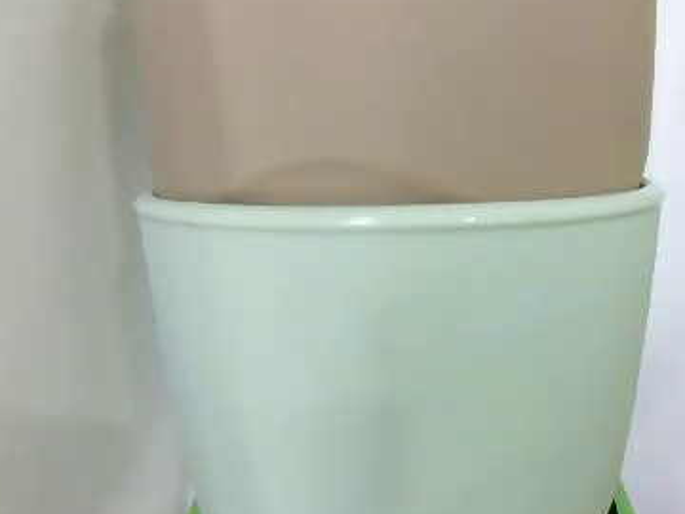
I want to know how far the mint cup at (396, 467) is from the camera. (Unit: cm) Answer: 7.6 cm
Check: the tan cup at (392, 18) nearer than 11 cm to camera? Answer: Yep
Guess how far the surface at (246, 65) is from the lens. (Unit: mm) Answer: 68 mm
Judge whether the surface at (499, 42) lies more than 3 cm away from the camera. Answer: Yep
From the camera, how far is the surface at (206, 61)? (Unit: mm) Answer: 71 mm
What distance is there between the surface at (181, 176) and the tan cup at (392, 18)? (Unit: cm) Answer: 3.1 cm
